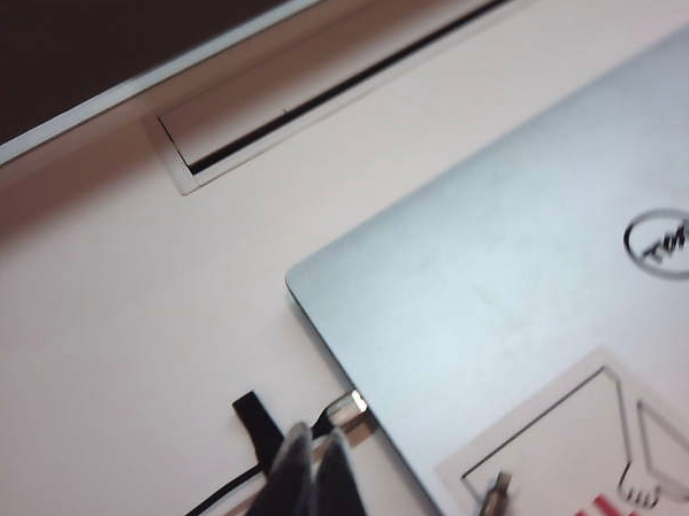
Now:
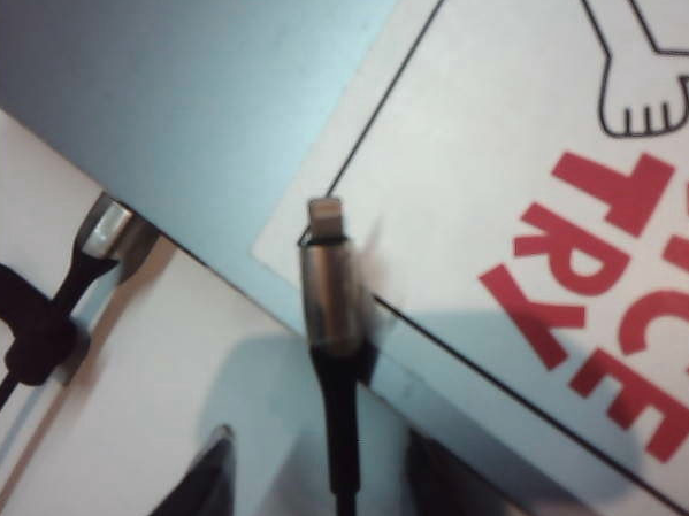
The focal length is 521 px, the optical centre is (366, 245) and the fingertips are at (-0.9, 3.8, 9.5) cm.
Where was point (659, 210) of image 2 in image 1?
out of view
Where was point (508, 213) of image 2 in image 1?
[569, 511]
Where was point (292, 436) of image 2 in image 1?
out of view
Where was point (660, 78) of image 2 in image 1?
[649, 483]
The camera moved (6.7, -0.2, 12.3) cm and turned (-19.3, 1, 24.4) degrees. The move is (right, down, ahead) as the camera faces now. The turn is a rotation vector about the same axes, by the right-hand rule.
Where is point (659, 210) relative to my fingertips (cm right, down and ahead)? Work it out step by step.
In image 1: out of view, so can't triangulate
Estimated depth ≈ 8.0 cm
Right of the camera = (x - centre x) · depth / focal length = (659 - 366) · 8.0 / 521 = 4.5 cm
Down from the camera = (y - centre y) · depth / focal length = (210 - 245) · 8.0 / 521 = -0.5 cm
From the fingertips = (right, down, depth) - fingertips = (4.5, -0.5, 8.0) - (-0.9, 3.8, 9.5) = (5.4, -4.3, -1.5) cm
Between the fingers? no
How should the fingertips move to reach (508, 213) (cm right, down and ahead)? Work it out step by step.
In image 1: (569, 511)
Lens distortion: small
With the camera's turn undone = (569, 511) rotated by (19.3, -1, -24.4) degrees = (593, 226)
Disparity in x = 593 - 508 = 85 px
Pixels from centre = 593 - 366 = 227 px
Depth = (focal length · move right - pixels from centre · move ahead) / disparity = (521 · 6.7 - 227 · 12.3) / 85 = (3490.7 - 2792.1) / 85 = 698.6 / 85 = 8.2 cm
Right of the camera = (x - centre x) · depth / focal length = (508 - 366) · 8.2 / 521 = 2.2 cm
Down from the camera = (y - centre y) · depth / focal length = (213 - 245) · 8.2 / 521 = -0.5 cm
From the fingertips = (right, down, depth) - fingertips = (2.2, -0.5, 8.2) - (-0.9, 3.8, 9.5) = (3.1, -4.3, -1.3) cm
Between the fingers? no
